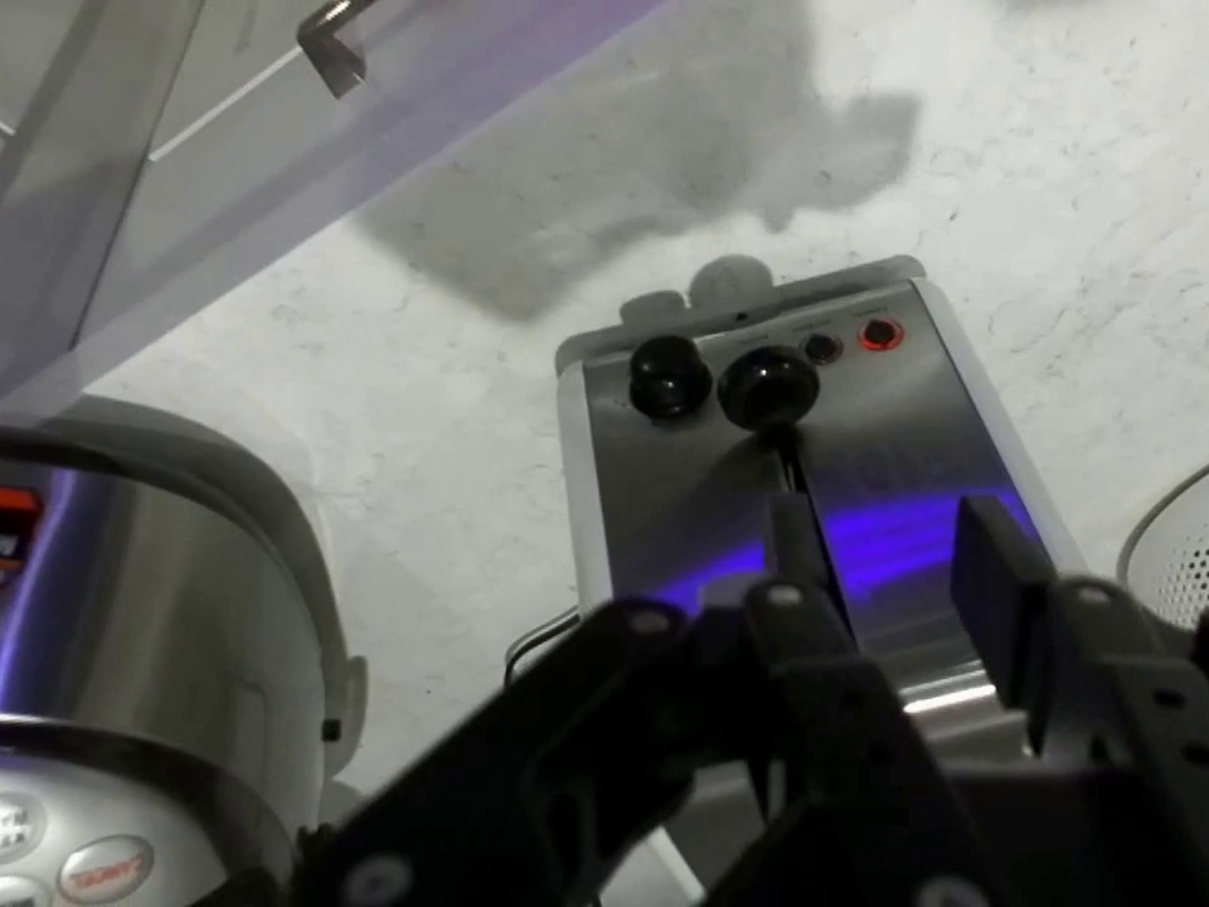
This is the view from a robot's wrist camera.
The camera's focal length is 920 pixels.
What horizontal direction, left or right, takes the large black knob at (671, 379) to the small round red-lit button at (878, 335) in this picture?
Options: left | right
Answer: right
Would a finger opening of 0.02 meters be too small for the glossy round black knob at (772, 379)?
Options: No | Yes
Answer: Yes
Imagine sliding the small round red-lit button at (878, 335) to where the glossy round black knob at (772, 379) is: how far left/right, up/down and forward/back does it go, by the camera's axes?
Options: left: 0.041 meters, down: 0.020 meters and back: 0.045 meters | right: 0.041 meters, down: 0.020 meters and back: 0.045 meters
Answer: left: 0.041 meters, down: 0.020 meters and back: 0.045 meters
